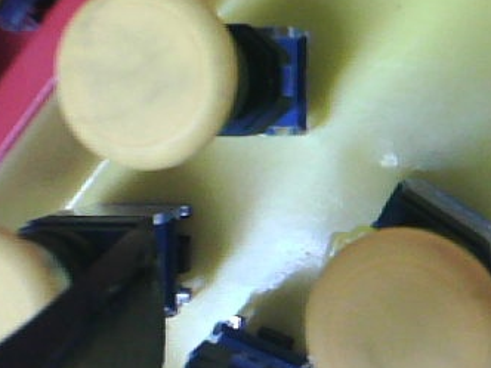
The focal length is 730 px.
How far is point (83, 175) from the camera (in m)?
0.231
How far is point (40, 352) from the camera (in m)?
0.079
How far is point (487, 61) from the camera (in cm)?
20.8
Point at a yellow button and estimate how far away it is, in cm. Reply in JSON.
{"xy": [148, 65], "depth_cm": 14.7}
